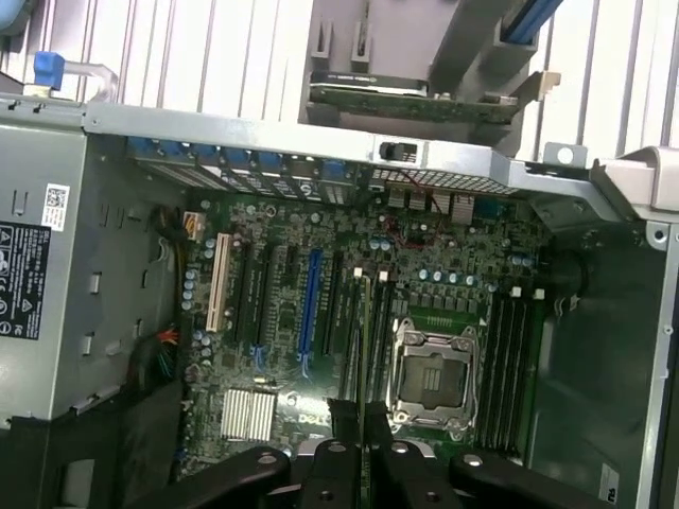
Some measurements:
How much distance separates the camera from the point at [241, 419] in centimeters? Tell me briefly. Answer: The point at [241, 419] sits about 37 cm away.
Which one's nearer, the point at [188, 396] or the point at [677, 274]? Tell me briefly. Answer: The point at [677, 274] is closer to the camera.
I'd like the distance from the camera to the point at [172, 128]. Use centimeters. Tell me briefly. Answer: About 23 cm from the camera.
distance from the point at [677, 274] to the point at [188, 396] in centimeters? Tell me briefly. Answer: That's roughly 37 cm.
does the point at [279, 240] exceed 20 cm in distance from the camera
(yes/no) Answer: Yes
For the point at [84, 297] and the point at [139, 262], whose distance to the camera is larger? Tell me briefly. Answer: The point at [139, 262] is the farther one.
